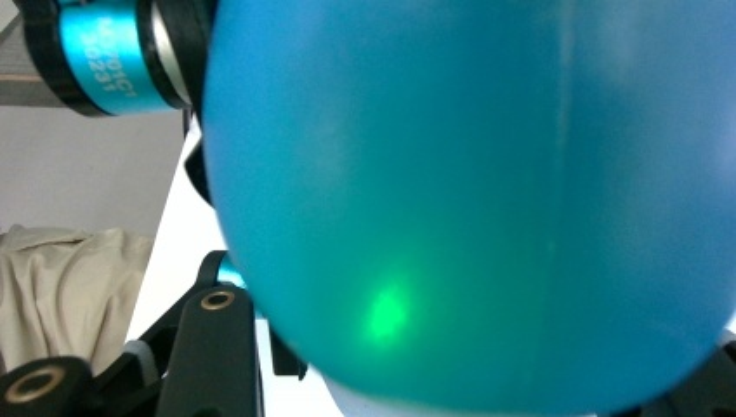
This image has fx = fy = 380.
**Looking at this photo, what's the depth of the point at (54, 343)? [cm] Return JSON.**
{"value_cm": 34.3}

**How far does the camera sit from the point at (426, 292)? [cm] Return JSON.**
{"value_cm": 5.3}

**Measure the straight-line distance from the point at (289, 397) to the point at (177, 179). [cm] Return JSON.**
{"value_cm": 18.0}

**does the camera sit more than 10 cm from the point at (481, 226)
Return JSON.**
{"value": false}

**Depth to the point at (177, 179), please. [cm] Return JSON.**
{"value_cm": 28.8}

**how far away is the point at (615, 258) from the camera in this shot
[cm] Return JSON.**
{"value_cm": 5.1}

